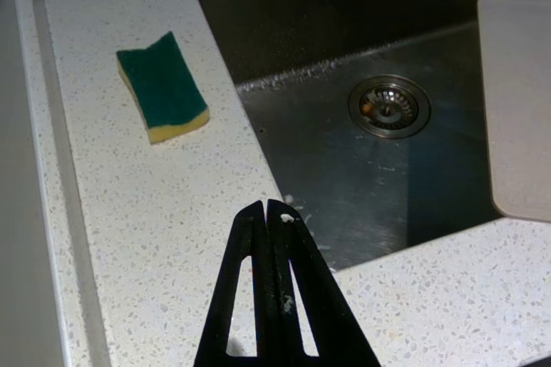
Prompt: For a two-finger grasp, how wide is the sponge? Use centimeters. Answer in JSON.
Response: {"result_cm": 5.4}

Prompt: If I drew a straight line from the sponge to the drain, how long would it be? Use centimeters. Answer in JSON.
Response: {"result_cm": 40.7}

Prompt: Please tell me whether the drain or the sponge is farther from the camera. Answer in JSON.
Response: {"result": "drain"}

